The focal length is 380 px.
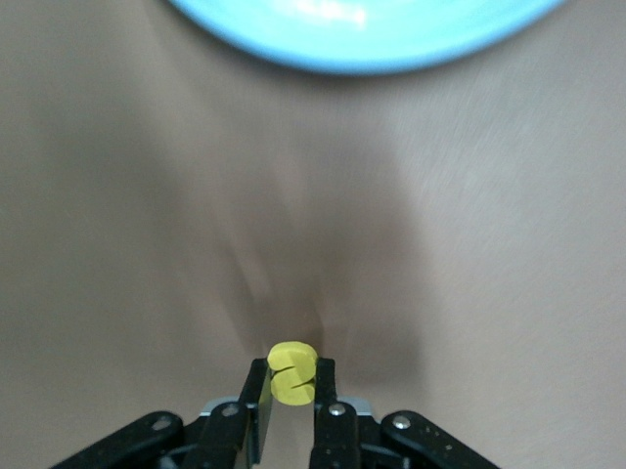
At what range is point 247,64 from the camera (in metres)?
0.15

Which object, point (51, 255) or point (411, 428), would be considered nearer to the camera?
point (411, 428)

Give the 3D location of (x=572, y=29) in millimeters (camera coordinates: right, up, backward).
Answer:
(90, 74, -133)

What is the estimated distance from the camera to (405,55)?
11.7 centimetres

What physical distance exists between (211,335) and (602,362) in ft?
0.54

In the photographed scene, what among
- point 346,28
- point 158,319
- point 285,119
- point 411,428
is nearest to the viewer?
point 411,428

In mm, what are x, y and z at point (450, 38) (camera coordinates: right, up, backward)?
(42, 62, -116)

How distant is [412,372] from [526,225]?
77 millimetres

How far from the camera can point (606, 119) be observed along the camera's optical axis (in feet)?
0.45

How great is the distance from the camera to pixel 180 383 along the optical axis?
17.8cm

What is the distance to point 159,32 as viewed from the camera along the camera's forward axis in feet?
0.49

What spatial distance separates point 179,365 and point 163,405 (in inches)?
0.92

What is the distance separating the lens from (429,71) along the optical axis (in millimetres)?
141

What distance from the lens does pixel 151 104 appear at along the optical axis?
0.16 meters

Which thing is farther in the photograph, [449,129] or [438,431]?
[449,129]

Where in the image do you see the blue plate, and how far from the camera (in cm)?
[362, 39], 12.6 cm

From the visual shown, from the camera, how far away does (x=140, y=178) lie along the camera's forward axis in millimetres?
163

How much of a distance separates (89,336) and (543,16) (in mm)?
232
